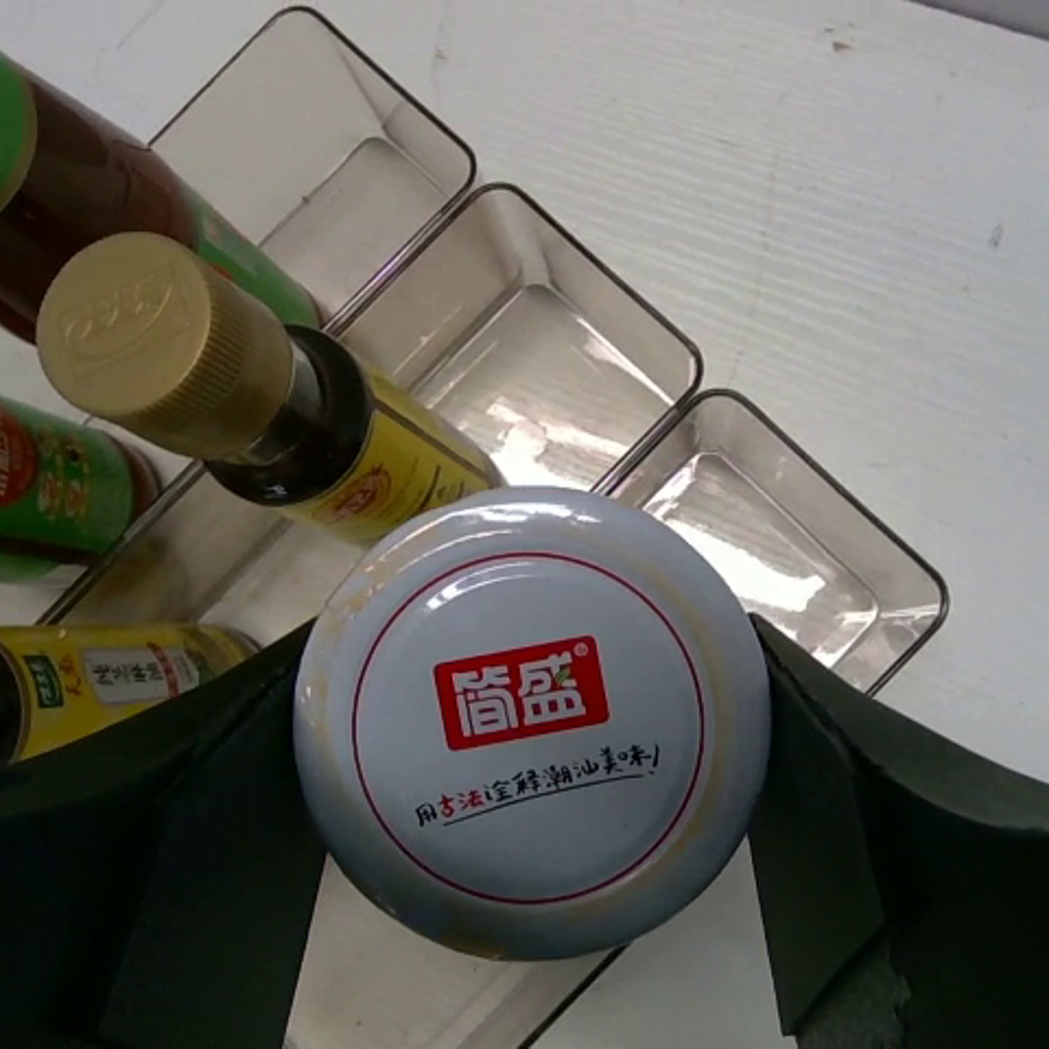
Could you tell me the width of the white-lidded jar located at [534, 704] in m? Digits only. -> 0.060
Report the depth value at the slim bottle located at [151, 344]. Measure in m. Digits only. -> 0.119
